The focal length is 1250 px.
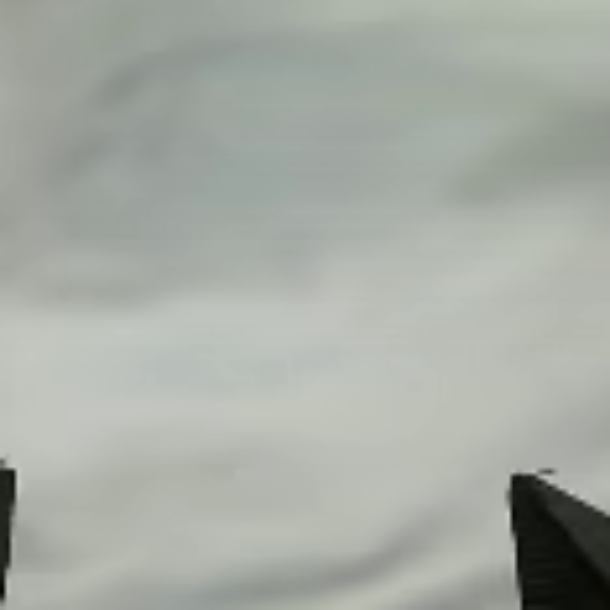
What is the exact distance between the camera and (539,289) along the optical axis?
230 mm

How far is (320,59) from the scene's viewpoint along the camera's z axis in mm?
194

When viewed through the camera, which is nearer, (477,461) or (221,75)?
(221,75)

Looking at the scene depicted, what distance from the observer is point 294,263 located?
22.0cm

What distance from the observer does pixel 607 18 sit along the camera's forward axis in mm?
194

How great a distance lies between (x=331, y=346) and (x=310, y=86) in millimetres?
56

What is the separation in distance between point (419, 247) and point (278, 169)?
1.17 inches

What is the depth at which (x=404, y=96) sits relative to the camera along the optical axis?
200 millimetres

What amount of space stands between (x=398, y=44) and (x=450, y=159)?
0.077 ft

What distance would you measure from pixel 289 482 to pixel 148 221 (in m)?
0.077

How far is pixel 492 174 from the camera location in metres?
0.211

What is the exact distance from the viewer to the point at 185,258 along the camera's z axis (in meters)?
0.220

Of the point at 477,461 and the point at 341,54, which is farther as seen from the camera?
the point at 477,461

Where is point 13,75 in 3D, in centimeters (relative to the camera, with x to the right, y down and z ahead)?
(-4.4, -3.5, 18.9)

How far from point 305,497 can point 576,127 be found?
100 mm

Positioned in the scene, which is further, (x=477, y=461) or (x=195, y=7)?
(x=477, y=461)

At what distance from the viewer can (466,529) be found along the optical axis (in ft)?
0.936

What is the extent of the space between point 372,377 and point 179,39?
85mm

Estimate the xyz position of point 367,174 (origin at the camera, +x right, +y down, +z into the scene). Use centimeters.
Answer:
(1.0, -2.2, 20.8)

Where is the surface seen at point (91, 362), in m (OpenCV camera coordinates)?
(-0.040, 0.011, 0.235)

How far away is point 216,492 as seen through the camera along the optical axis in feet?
0.868
